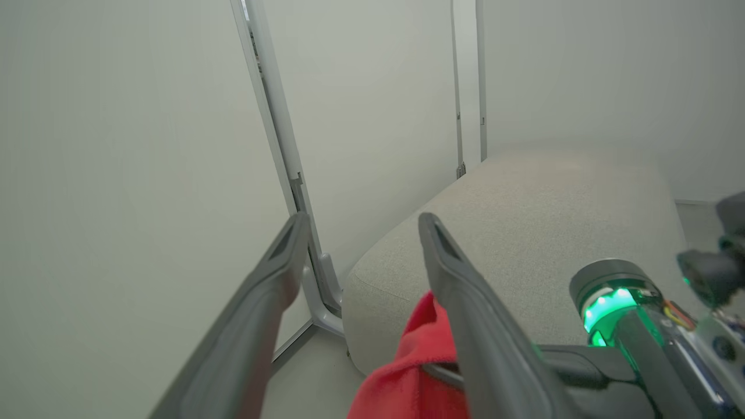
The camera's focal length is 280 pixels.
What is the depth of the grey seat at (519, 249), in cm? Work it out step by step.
Real size ≈ 65.6 cm
Edge pixels: (350, 273), (680, 227)
Size in the image = sqrt((680 - 350)^2 + (273 - 227)^2) = 333 px
Distance = focal length * real size / size in the image = 280 * 65.6 / 333 = 55.2 cm
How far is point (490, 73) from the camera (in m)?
1.265
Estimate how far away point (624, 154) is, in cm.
88.9
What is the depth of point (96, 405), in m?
0.453
